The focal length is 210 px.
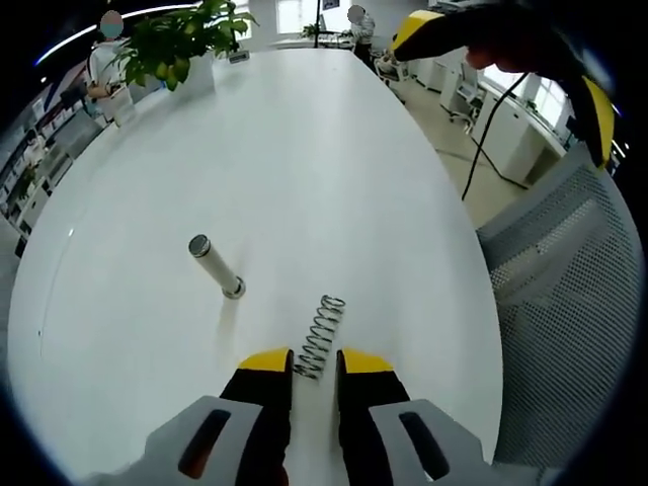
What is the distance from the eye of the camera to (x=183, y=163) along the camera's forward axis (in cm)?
22.4

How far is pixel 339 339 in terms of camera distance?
4.98 inches

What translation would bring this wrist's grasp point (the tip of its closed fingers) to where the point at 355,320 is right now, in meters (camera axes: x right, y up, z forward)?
(0.021, 0.014, 0.017)

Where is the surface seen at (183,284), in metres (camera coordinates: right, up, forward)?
(-0.105, -0.025, 0.142)

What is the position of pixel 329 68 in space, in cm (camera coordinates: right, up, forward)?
(3.6, 60.1, 50.9)

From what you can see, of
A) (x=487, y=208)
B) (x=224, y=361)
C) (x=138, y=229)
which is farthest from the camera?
(x=487, y=208)

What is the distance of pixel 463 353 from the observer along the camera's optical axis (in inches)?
4.60

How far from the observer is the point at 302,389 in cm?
11.0

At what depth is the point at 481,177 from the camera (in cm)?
151.3

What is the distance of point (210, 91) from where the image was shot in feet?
1.36

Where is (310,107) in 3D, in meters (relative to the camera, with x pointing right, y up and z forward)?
(-0.013, 0.239, 0.297)

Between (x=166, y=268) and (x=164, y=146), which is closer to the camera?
(x=166, y=268)

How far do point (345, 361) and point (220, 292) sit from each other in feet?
0.32

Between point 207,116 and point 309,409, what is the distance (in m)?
0.45

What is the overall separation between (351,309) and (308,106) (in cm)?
32.7

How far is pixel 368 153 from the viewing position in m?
0.23

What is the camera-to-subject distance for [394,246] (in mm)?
162

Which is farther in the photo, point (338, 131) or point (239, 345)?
point (338, 131)

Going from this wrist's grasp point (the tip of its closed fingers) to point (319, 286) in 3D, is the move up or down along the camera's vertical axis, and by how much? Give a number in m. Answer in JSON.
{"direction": "up", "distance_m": 0.036}

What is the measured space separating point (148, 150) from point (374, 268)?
1.344ft

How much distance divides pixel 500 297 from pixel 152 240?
14.12 inches

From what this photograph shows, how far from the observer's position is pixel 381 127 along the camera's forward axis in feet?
0.87

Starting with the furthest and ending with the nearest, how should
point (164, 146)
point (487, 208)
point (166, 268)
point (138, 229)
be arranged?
point (487, 208) > point (164, 146) > point (138, 229) > point (166, 268)

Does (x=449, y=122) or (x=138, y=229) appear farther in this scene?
(x=449, y=122)

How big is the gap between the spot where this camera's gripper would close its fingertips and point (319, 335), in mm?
14

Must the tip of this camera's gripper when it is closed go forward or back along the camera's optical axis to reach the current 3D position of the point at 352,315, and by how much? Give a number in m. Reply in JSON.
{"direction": "forward", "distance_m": 0.019}

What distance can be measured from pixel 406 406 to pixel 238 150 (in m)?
0.28
